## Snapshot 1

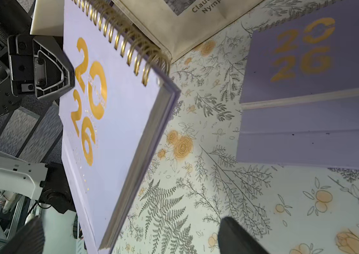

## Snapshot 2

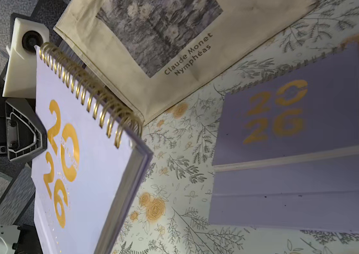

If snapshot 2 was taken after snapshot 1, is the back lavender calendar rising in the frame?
no
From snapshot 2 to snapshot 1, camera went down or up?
down
